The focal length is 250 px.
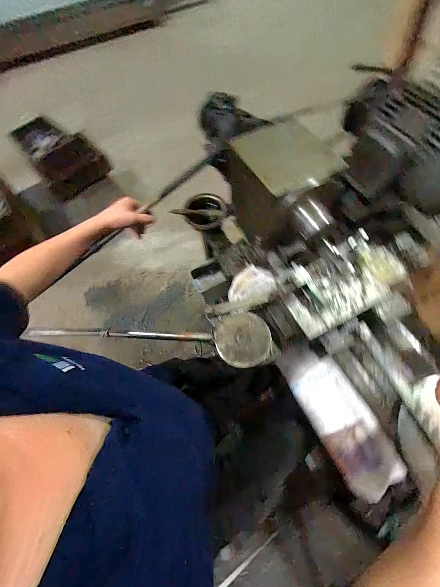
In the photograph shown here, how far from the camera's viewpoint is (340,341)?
47.7 cm

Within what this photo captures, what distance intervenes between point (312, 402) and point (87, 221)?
0.60m

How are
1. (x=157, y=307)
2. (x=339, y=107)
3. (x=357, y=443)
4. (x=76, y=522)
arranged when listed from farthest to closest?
(x=157, y=307) > (x=339, y=107) > (x=357, y=443) > (x=76, y=522)

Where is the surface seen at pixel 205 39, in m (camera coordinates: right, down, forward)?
(-0.019, -0.325, 0.319)

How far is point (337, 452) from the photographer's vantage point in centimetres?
50.7

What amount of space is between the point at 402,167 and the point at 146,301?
1.34 m

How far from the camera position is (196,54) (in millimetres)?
352

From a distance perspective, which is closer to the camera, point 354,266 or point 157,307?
point 354,266

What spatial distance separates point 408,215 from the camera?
64.6cm

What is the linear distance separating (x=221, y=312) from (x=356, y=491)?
45.0cm

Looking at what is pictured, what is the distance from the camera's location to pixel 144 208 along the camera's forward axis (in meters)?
0.57

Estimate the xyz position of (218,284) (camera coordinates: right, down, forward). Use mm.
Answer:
(-6, -28, 755)

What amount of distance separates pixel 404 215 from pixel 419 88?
312 millimetres

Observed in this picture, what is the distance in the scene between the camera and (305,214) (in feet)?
1.55

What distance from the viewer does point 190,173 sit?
58.4 centimetres

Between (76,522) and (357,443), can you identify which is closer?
(76,522)

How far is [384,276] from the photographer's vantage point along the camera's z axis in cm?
49.9

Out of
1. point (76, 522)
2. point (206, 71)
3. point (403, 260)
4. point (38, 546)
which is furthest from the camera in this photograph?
point (403, 260)

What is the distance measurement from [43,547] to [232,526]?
0.46m

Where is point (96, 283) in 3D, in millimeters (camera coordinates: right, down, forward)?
(-770, -60, 1554)

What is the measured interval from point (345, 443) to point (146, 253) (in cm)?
144.6

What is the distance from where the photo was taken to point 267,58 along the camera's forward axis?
44.5 cm
